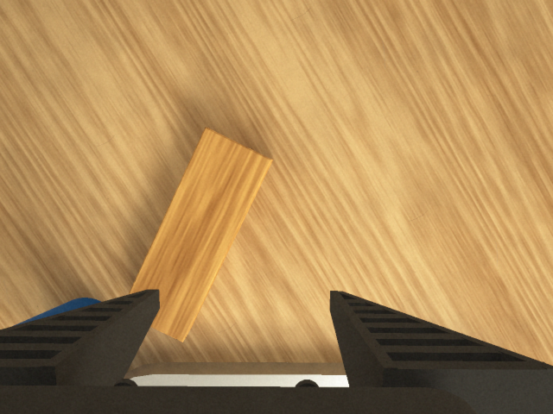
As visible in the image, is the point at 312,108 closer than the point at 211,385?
Yes

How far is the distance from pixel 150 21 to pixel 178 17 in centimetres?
1.9

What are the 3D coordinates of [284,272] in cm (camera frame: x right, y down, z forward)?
(0.6, 4.8, 26.9)

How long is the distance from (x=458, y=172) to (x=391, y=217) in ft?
0.182

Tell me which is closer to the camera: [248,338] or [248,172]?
[248,172]

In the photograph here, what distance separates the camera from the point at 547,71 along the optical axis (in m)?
0.249

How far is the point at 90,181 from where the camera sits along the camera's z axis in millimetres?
265

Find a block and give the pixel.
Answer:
(200, 228)

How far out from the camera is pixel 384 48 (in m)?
0.250

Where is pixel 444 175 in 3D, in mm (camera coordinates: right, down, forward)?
(117, -22, 258)

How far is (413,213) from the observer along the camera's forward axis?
0.859ft

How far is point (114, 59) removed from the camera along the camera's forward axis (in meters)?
0.255

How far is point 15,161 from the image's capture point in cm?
26.4

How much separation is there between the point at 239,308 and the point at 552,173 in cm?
24.0

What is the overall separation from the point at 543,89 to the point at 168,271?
0.280 metres

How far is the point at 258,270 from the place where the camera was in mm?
269

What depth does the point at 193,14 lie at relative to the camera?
0.821ft
